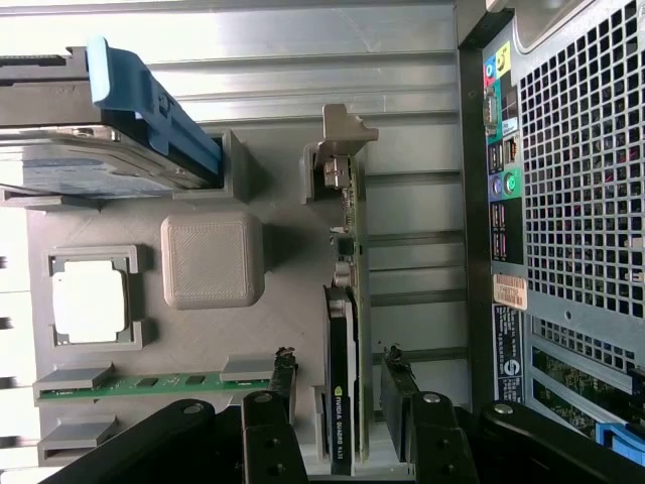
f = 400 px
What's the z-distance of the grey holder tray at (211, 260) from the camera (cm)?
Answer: 11.6 cm
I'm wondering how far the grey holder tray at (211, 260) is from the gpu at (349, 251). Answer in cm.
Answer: 8.1 cm
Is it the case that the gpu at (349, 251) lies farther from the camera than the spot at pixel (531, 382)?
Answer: No
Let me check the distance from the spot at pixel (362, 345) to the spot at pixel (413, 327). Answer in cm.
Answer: 9.0 cm
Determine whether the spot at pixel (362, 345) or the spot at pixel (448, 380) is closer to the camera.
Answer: The spot at pixel (362, 345)
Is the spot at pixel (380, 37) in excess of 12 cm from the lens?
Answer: Yes
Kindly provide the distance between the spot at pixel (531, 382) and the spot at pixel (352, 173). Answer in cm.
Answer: 17.8 cm
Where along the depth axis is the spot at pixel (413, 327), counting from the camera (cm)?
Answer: 26.6 cm
